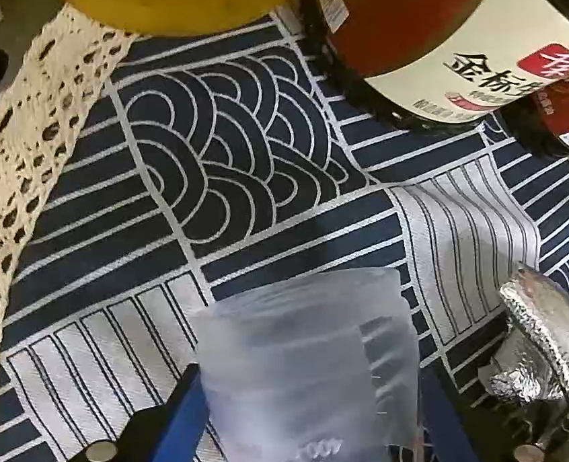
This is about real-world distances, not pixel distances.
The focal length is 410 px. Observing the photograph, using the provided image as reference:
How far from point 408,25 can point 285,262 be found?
0.292ft

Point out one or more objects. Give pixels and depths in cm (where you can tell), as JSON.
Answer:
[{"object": "blue patterned tablecloth", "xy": [215, 155], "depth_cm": 14.2}, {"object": "clear plastic cup", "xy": [311, 424]}]

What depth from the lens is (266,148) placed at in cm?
14.8

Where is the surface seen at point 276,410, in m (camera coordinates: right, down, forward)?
(-0.002, 0.040, 0.087)

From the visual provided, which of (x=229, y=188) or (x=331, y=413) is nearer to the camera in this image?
(x=331, y=413)

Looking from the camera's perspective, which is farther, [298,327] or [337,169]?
[337,169]

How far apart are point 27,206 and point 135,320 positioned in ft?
0.175

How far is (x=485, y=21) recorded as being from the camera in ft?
0.311

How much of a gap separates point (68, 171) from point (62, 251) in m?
0.027

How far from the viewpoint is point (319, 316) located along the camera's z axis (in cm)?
8.6

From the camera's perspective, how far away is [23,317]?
0.372ft

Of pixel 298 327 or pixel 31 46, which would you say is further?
pixel 31 46

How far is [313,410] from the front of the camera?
8.6 cm

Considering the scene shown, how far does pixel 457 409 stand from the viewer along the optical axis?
0.084 meters

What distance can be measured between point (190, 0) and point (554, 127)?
0.170m

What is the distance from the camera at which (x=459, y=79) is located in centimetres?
12.3

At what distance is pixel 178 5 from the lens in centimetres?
12.9

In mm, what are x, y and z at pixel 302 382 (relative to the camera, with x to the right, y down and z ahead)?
(4, 33, 87)
